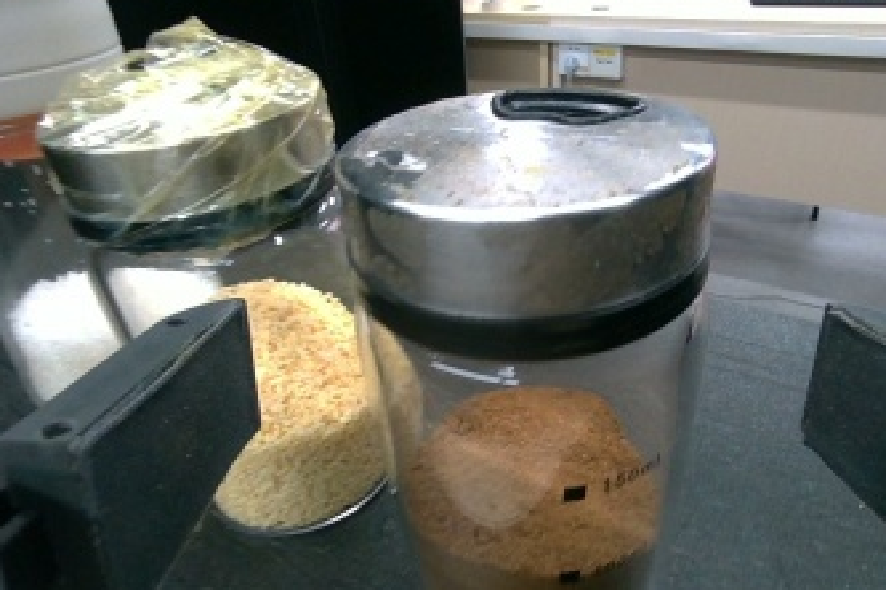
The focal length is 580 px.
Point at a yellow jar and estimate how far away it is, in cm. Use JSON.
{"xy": [296, 399], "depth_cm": 13.3}
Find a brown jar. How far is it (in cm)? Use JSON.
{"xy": [528, 227], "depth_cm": 6.4}
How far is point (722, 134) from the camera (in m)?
1.423
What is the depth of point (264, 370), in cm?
12.8
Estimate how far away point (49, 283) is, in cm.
15.9
